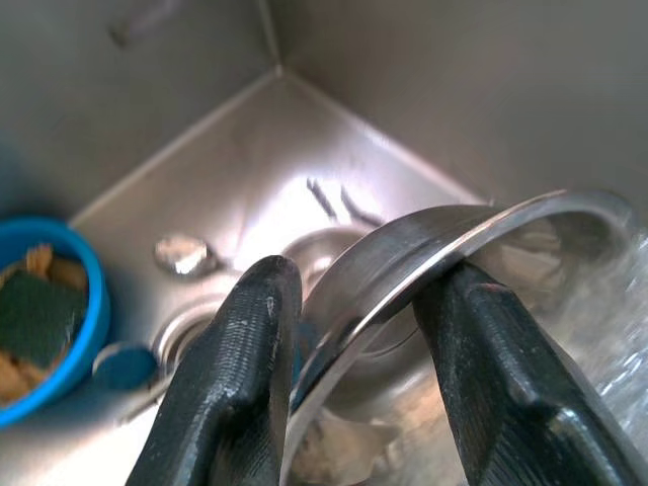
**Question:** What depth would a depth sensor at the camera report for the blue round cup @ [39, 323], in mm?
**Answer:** 335 millimeters

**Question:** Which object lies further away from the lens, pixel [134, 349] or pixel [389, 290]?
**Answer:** Pixel [134, 349]

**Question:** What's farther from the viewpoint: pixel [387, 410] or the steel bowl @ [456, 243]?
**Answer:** Pixel [387, 410]

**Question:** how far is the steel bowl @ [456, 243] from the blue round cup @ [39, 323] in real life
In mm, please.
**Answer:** 374 millimeters

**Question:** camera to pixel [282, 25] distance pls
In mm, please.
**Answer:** 394 millimeters

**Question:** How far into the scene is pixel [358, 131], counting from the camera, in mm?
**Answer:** 414 millimeters

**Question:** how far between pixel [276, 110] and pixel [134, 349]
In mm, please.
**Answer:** 276 millimeters

